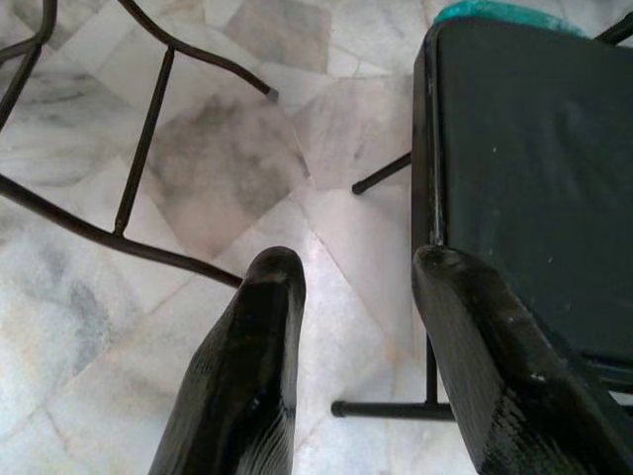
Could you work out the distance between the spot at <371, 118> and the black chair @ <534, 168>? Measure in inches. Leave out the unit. 23.8
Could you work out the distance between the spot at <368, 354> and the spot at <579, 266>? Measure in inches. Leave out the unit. 17.0
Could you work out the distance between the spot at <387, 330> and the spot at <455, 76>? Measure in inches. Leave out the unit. 17.7
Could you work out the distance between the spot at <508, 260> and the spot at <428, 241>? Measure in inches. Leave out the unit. 2.4
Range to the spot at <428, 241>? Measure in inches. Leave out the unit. 11.7
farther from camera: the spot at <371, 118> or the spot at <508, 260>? spot at <371, 118>
